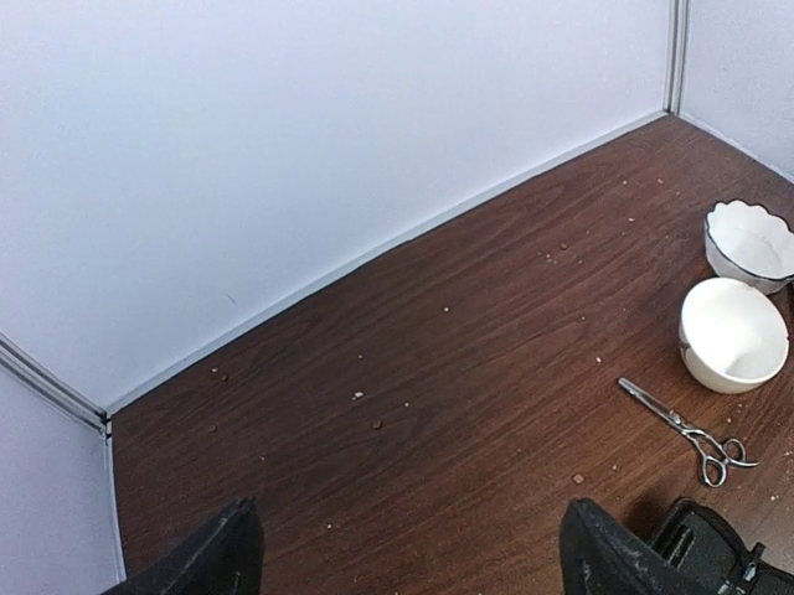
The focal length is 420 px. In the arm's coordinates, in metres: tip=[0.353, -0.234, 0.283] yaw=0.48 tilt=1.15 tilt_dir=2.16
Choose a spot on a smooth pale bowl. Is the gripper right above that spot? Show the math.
Smooth pale bowl: at (732, 331)
Spot straight below the gripper: (486, 583)
Error right in the picture: about 0.284 m
Error up in the picture: about 0.191 m
Picture right, in the arm's axes = (cos(yaw), sin(yaw)) = (cos(0.48), sin(0.48)) = (0.887, 0.462)
Picture up, in the arm's axes = (-sin(yaw), cos(yaw)) = (-0.462, 0.887)
Move = error right * picture right + error up * picture up = 0.284 * (0.887, 0.462) + 0.191 * (-0.462, 0.887) = (0.164, 0.301) m
Target = tip + move = (0.353, -0.234) + (0.164, 0.301) = (0.517, 0.067) m
Distance to move = sqrt(0.164^2 + 0.301^2) = 0.343 m
Lined up (within 0.02 m)? 0.343 >= 0.02, so no
